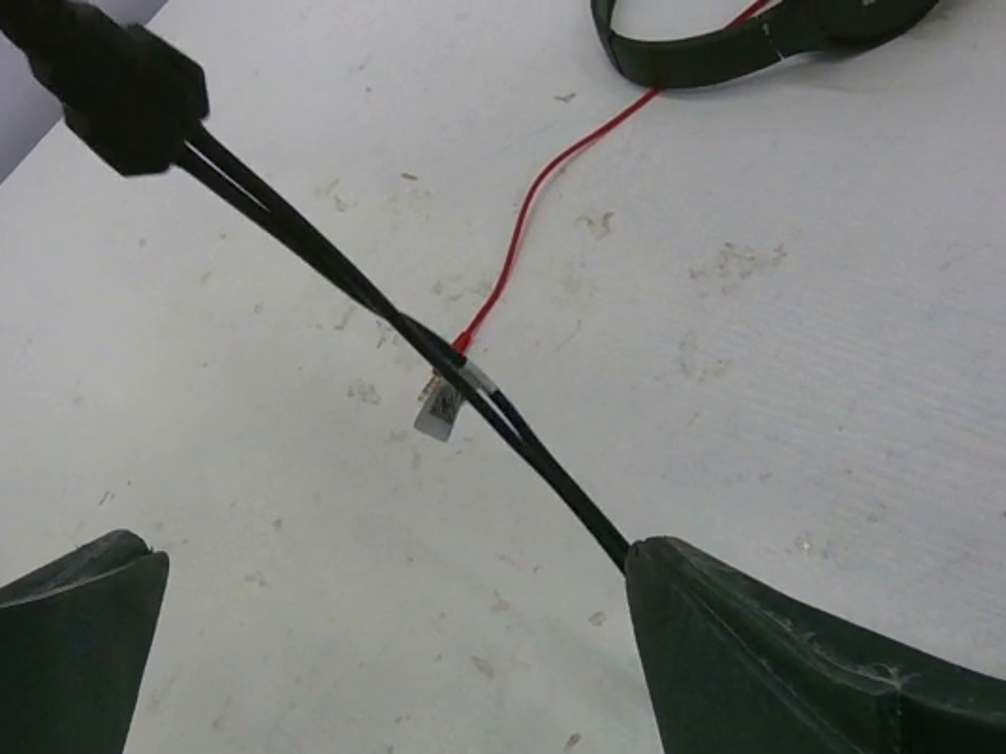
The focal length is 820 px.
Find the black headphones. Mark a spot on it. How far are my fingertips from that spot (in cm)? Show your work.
Where the fingertips would meet: pixel (391, 550), depth ≈ 14.9 cm
Black headphones: pixel (775, 42), depth ≈ 35.8 cm
Forward = object depth − fingertip depth = 35.8 − 14.9 = 20.9 cm
Right of the fingertips ≈ 16.6 cm
Down from the fingertips ≈ -19.9 cm
Straight-line distance = √(forward² + right² + down²) = √(20.9² + 16.6² + (-19.9)²) = 33.3 cm
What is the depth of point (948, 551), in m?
0.252
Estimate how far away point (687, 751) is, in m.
0.124
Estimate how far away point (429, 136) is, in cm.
46.2
